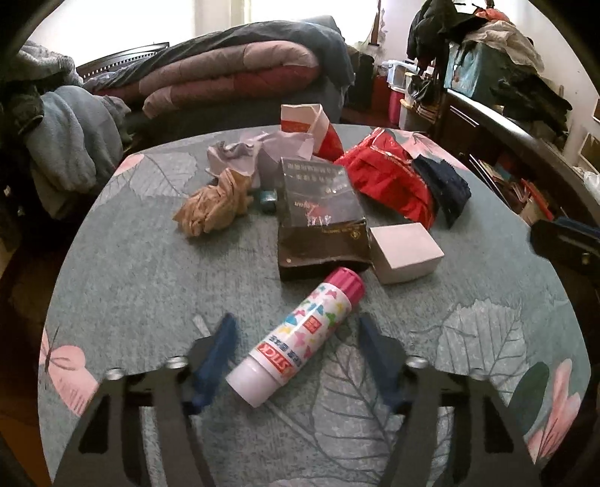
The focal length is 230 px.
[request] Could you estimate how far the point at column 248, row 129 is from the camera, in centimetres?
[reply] 32.5 centimetres.
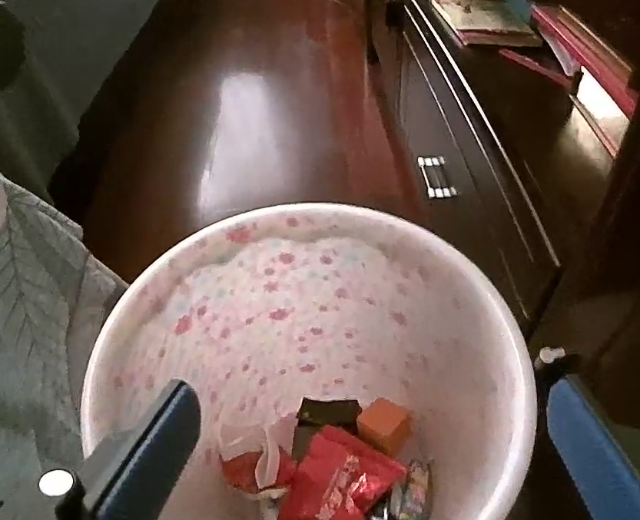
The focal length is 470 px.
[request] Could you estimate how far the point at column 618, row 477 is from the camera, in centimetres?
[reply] 6.7 centimetres.
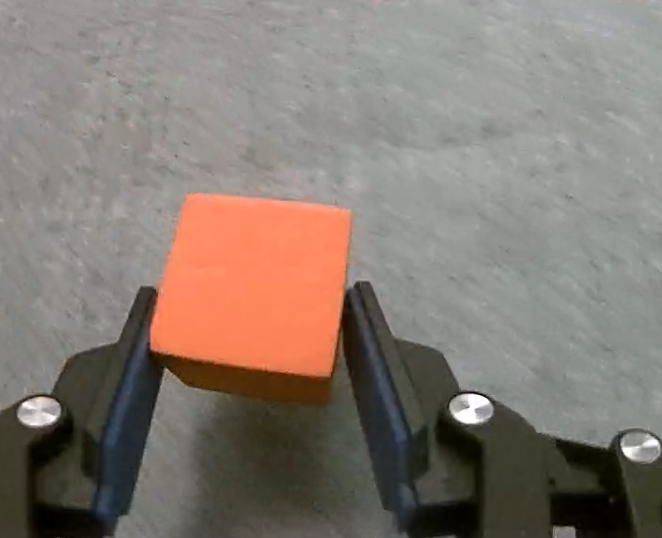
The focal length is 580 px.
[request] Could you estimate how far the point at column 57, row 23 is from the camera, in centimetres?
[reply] 22.4 centimetres.
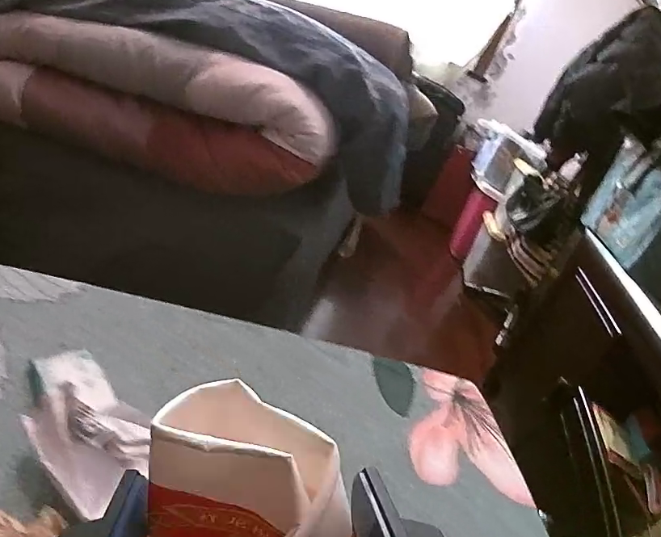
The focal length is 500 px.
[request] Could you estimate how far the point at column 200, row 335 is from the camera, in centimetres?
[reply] 36.4 centimetres.
